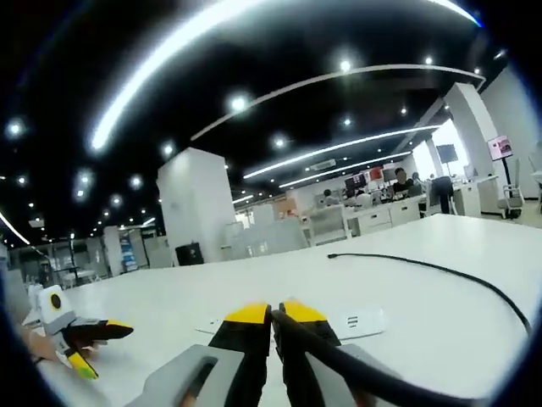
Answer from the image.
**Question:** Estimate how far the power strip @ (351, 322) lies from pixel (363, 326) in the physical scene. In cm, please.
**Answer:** 2 cm

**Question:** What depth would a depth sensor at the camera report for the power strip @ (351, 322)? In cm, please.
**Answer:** 19 cm

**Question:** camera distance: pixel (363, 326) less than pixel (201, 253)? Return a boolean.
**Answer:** True

